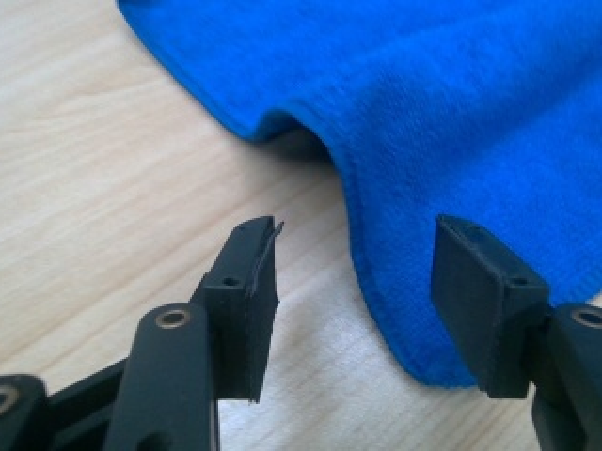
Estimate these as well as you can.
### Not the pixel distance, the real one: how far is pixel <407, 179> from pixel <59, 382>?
12.3 cm

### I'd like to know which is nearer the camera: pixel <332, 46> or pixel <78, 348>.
Pixel <78, 348>

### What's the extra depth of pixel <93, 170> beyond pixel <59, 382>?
4.2 cm

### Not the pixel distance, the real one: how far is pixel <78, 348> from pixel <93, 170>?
7.4 cm

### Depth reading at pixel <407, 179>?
12.0 cm

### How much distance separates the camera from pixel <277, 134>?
15.9 cm

